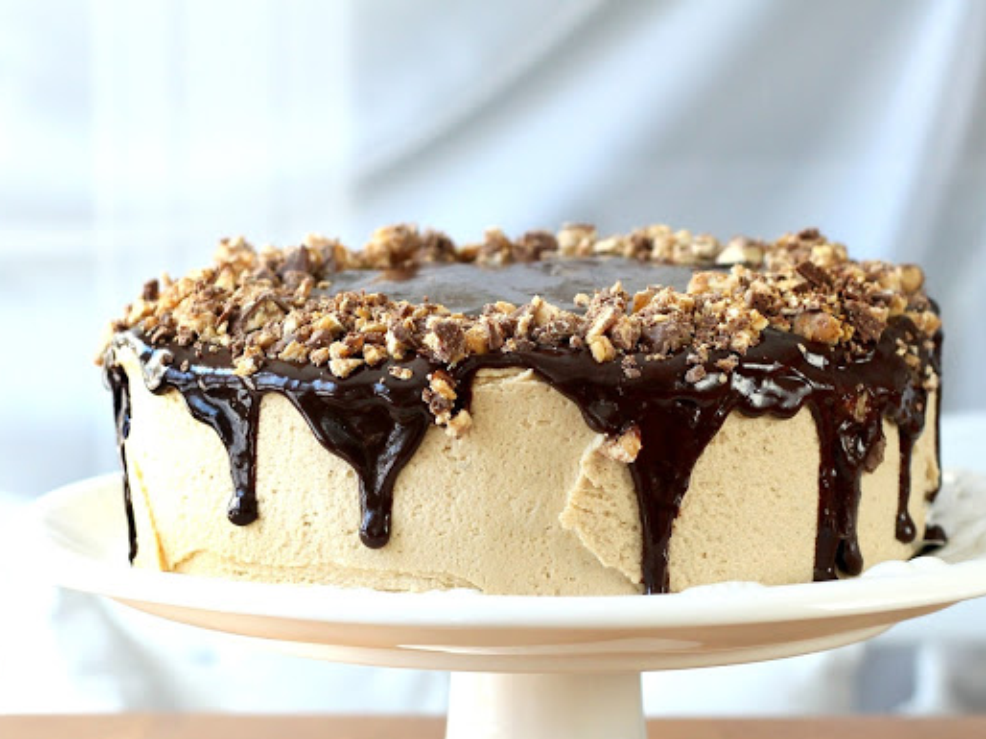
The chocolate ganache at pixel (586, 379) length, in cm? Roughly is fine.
23
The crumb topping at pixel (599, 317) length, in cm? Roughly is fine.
24
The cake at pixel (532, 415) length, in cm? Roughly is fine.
23
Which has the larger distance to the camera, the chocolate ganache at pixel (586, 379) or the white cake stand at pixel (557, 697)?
white cake stand
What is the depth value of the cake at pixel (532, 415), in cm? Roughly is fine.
75
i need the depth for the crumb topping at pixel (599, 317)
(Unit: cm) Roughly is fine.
75
